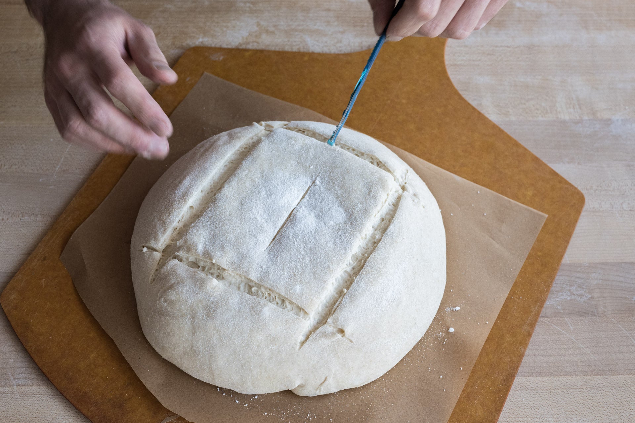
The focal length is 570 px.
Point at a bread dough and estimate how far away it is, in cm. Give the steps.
Position in the image: (288, 258)
Opposite edges: (133, 271), (443, 249)
Size in the image = √((443 - 133)² + (271 - 249)²) = 311 px
Actual size ≈ 30.0 cm
Depth = focal length · actual size / size in the image = 570 · 30.0 / 311 = 55.0 cm
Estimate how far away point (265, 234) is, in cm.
55.4
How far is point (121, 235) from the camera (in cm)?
64.1
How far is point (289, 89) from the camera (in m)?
0.752
